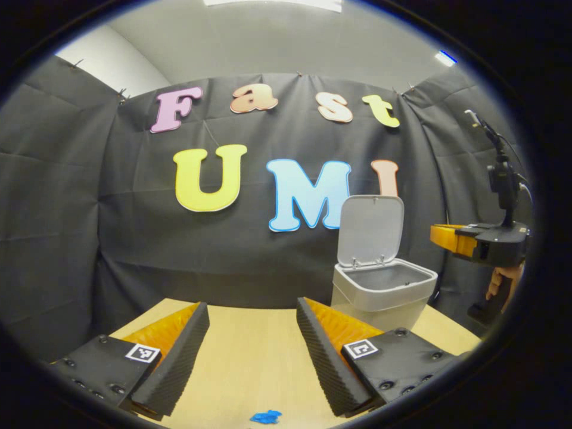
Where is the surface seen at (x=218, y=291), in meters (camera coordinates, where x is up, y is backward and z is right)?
(-0.393, -0.751, -0.291)

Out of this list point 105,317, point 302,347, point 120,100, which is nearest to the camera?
point 302,347

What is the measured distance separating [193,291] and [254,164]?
2.351 feet

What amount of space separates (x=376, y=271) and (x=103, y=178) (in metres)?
1.424

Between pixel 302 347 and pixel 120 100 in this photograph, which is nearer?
pixel 302 347

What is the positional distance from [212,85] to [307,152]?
0.746 m

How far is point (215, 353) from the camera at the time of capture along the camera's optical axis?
16.02 inches

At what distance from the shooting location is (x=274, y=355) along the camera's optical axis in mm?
433

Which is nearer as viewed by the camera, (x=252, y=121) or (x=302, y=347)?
(x=302, y=347)

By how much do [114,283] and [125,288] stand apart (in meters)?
0.099

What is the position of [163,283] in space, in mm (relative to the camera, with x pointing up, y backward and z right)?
(-388, -727, -580)

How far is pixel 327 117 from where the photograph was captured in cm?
84.6

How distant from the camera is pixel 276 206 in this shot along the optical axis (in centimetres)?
79.1

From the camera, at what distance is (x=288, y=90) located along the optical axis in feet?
2.788

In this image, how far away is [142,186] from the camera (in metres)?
0.742

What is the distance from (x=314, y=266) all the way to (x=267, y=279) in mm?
215

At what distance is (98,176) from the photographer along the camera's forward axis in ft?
2.287

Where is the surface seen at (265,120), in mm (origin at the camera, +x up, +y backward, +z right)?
(523, -823, -77)

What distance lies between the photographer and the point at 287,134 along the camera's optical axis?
82.1 cm

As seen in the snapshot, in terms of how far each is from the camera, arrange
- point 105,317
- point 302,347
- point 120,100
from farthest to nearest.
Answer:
point 120,100
point 105,317
point 302,347

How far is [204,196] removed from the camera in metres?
0.767

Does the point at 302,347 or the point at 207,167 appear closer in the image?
the point at 302,347

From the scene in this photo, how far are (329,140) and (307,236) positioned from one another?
51.4 centimetres
